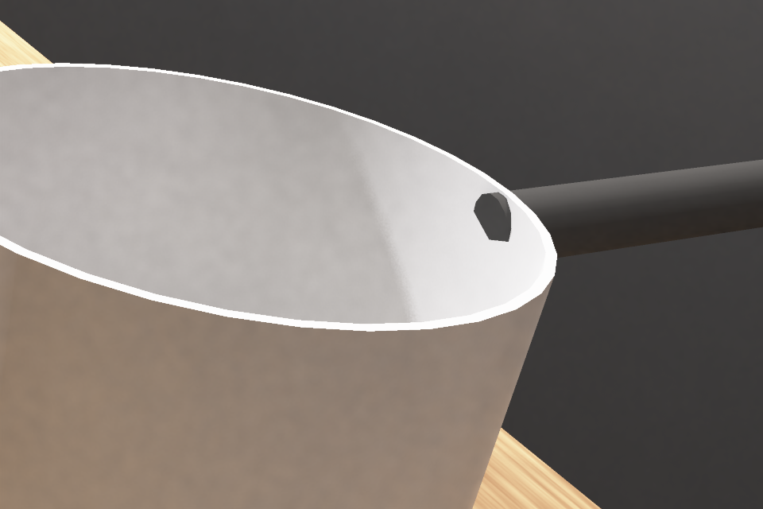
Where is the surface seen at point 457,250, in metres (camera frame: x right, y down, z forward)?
(0.023, -0.001, 0.378)

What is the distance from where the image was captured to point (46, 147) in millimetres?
376

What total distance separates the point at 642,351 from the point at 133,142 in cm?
47.3

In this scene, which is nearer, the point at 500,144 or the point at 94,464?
the point at 94,464

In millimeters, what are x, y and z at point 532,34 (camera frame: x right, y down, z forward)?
(103, -149, 849)

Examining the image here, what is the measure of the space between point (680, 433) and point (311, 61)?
460mm

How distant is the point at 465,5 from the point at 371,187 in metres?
0.53

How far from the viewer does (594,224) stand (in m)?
0.37

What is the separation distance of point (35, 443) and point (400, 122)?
721 millimetres

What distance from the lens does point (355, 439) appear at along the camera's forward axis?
10.46 inches

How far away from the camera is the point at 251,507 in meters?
0.26

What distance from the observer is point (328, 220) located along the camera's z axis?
1.335 feet

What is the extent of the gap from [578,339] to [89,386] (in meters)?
0.61

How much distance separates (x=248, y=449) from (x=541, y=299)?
0.276ft

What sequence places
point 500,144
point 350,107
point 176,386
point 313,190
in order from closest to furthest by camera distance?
1. point 176,386
2. point 313,190
3. point 500,144
4. point 350,107

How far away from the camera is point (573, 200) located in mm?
364

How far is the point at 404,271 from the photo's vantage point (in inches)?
15.58

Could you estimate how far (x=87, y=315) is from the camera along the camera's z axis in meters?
0.25

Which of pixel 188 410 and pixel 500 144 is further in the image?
pixel 500 144

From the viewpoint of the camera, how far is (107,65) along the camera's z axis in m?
0.38

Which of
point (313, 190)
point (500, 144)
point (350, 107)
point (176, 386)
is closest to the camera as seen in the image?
point (176, 386)

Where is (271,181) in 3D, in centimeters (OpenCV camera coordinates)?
(-3.6, -2.4, 40.8)

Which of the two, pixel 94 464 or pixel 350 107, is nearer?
pixel 94 464
